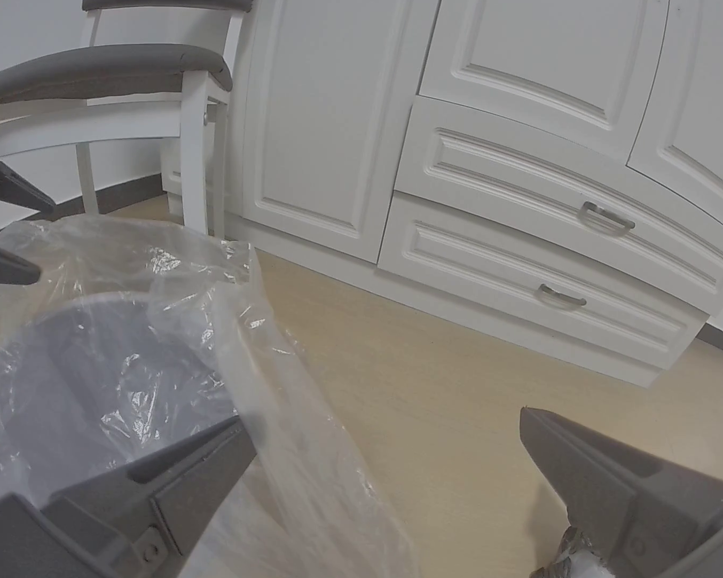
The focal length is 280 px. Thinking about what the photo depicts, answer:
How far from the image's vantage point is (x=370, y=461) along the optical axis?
0.345 meters

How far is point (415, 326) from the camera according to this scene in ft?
1.969

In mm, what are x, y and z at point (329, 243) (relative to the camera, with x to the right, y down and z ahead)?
(-77, -108, 649)

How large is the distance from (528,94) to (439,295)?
439 mm

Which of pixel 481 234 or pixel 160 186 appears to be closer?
pixel 481 234

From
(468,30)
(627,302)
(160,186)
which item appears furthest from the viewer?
(160,186)

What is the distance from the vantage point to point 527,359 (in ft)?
1.815

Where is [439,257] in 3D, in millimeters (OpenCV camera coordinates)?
(161, -65, 557)

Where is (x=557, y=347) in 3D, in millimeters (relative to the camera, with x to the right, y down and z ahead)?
(454, 142, 547)

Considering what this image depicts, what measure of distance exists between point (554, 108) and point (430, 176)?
252 millimetres

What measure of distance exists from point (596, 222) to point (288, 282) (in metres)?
0.664

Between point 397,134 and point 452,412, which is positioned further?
point 397,134

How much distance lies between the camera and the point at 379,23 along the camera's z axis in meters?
0.376

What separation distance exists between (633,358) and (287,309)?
82.1 centimetres

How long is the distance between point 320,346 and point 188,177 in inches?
13.89

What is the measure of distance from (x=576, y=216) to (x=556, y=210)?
40 millimetres

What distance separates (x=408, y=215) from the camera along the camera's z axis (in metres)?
0.538

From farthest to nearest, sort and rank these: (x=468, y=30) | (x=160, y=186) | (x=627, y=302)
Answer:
(x=160, y=186) → (x=627, y=302) → (x=468, y=30)

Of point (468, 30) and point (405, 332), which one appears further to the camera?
point (405, 332)

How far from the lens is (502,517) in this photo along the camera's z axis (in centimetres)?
28.2

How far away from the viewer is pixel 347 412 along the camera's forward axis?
407 millimetres

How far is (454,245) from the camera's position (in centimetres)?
53.1

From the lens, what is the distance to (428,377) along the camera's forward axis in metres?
0.486
